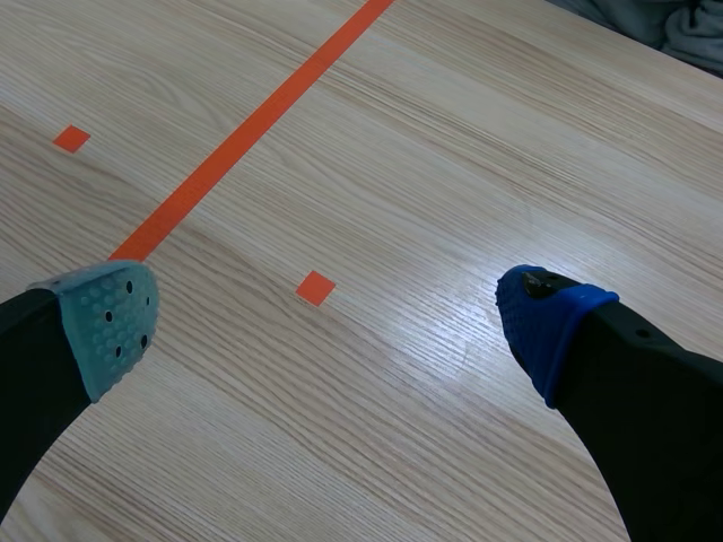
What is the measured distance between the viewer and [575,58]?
43.1 centimetres

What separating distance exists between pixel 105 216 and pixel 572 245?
0.34 metres

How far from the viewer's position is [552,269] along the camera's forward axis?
32.8 centimetres

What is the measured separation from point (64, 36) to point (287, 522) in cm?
41.9

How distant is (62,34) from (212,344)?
0.31 meters

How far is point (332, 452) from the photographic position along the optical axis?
0.851 ft

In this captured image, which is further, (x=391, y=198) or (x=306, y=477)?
(x=391, y=198)

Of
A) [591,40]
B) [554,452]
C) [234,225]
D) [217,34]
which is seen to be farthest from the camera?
[591,40]

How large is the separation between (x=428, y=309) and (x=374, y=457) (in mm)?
102

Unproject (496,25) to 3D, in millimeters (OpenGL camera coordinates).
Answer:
(128, 244, -438)

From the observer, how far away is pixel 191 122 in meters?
0.35

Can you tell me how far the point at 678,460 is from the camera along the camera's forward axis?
0.07 metres

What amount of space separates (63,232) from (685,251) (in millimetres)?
462

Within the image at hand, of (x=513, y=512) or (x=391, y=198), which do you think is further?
(x=391, y=198)

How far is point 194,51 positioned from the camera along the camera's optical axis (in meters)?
0.38

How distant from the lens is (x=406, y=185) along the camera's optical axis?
0.34m

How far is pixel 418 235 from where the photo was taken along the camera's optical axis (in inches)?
12.91

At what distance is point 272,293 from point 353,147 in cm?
13.8

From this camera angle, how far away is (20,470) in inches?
3.02

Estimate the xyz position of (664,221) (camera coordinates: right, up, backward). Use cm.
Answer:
(24.3, 3.9, -35.8)

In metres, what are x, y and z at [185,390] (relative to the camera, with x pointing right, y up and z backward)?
(-0.110, -0.073, -0.264)

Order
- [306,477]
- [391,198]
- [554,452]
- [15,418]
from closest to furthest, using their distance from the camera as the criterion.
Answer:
[15,418]
[306,477]
[554,452]
[391,198]

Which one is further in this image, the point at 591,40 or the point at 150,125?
the point at 591,40
